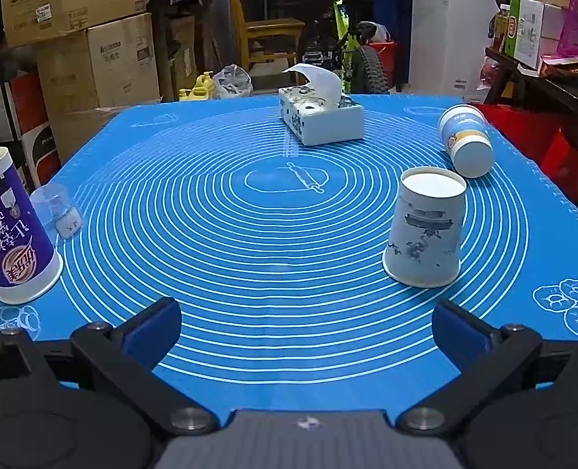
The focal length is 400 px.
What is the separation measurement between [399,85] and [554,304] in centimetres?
220.3

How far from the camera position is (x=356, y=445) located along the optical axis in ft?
0.180

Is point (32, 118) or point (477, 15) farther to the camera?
point (477, 15)

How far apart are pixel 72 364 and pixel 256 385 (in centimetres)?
16.5

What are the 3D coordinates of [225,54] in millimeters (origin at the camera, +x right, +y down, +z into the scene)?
(-372, -1021, 2083)

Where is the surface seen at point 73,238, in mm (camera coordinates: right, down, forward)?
(-224, 7, 370)

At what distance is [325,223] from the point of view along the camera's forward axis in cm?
37.5

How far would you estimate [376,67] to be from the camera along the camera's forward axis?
89.1cm

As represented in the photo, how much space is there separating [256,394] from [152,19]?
1419mm

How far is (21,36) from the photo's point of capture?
83.6 cm

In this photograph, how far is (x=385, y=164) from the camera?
468mm

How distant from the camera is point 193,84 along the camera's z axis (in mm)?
1768

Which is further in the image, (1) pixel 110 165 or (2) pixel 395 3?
(2) pixel 395 3

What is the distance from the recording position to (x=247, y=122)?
60.9 cm

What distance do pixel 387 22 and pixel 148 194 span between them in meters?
2.260

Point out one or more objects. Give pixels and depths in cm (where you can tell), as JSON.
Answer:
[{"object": "blue mat", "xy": [286, 264], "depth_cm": 33.0}, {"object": "small clear cup", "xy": [55, 205]}, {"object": "purple cup", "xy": [7, 228], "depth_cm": 26.4}, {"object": "bicycle", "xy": [341, 35]}, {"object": "tissue box", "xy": [322, 115], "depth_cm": 49.6}]

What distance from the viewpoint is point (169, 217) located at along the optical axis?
15.53 inches

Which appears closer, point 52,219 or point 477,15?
point 52,219
